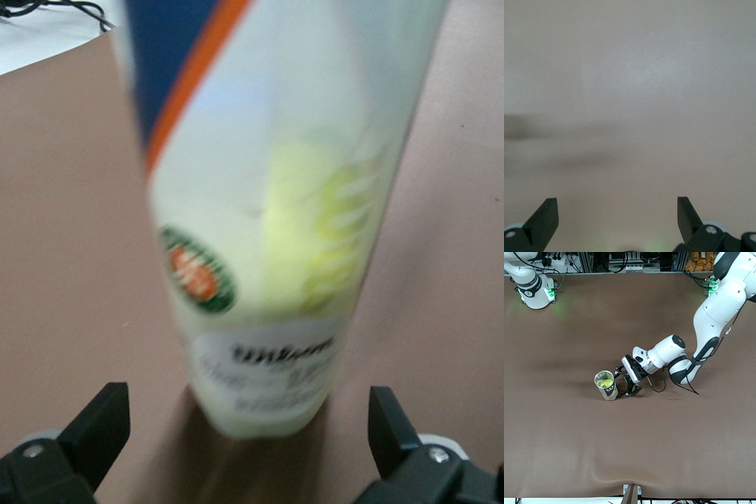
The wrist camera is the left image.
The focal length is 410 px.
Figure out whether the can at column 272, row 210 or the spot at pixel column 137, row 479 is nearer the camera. The can at column 272, row 210
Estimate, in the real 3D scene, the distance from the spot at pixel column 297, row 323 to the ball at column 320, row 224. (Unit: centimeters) Roughly 3.9 cm
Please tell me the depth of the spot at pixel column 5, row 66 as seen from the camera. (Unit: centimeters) Roughly 51.5 cm
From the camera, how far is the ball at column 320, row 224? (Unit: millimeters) Roughly 101 mm
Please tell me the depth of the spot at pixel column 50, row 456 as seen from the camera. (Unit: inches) Roughly 4.1 in
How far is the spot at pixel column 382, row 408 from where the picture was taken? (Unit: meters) Roughly 0.130 m
